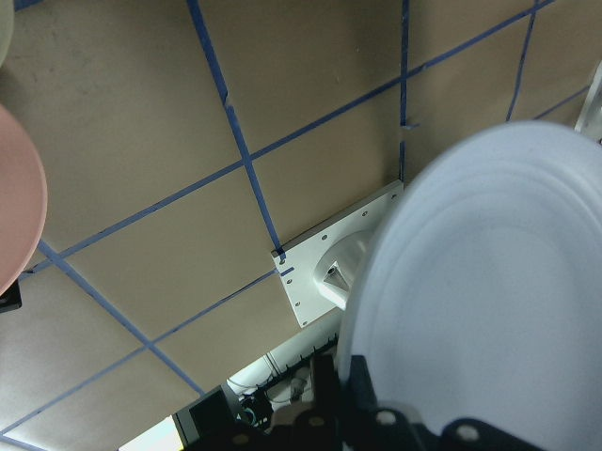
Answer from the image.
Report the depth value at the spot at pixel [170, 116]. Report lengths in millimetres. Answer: 445 mm
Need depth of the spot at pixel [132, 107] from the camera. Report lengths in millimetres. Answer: 418 mm
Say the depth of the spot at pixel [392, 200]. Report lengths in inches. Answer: 29.3 in
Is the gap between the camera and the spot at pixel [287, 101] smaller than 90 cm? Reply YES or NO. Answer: YES
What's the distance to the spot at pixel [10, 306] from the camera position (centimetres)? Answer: 39.8 cm
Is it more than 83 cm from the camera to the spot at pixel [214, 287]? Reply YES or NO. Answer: NO
